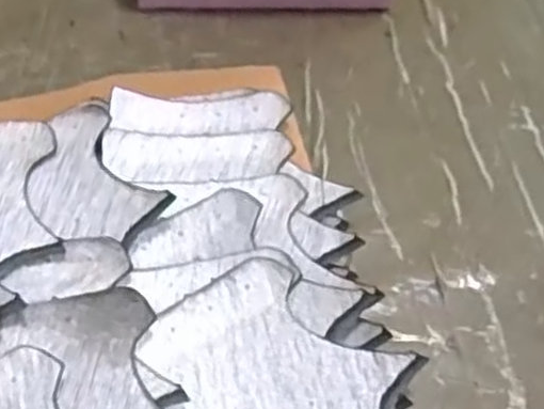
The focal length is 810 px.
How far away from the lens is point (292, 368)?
378mm

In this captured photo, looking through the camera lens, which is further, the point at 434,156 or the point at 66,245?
the point at 434,156

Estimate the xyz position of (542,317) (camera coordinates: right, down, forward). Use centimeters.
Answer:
(13.4, 5.7, 42.6)

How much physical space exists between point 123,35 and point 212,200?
163 millimetres

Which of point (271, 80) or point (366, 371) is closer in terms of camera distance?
point (366, 371)

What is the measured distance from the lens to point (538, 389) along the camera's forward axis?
1.333 ft

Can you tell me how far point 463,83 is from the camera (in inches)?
20.00

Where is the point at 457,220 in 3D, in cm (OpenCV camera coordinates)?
(9.8, 0.9, 45.6)

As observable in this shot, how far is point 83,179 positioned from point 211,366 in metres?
0.124

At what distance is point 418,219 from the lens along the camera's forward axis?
0.456m

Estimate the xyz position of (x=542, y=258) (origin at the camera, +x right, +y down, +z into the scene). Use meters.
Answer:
(0.139, 0.029, 0.444)

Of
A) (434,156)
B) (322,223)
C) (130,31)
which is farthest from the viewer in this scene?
(130,31)

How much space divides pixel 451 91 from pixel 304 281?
0.174 meters

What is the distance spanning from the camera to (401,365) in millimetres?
378

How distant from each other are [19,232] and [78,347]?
0.246 feet

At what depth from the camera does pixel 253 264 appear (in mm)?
401

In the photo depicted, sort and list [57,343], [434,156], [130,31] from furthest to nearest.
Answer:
[130,31] → [434,156] → [57,343]

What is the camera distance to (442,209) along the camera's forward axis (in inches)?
18.10

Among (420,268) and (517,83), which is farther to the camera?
(517,83)

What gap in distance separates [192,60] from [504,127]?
0.188m

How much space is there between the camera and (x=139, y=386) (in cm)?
35.6

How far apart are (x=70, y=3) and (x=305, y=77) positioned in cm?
16.6

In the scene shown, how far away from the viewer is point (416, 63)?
516mm
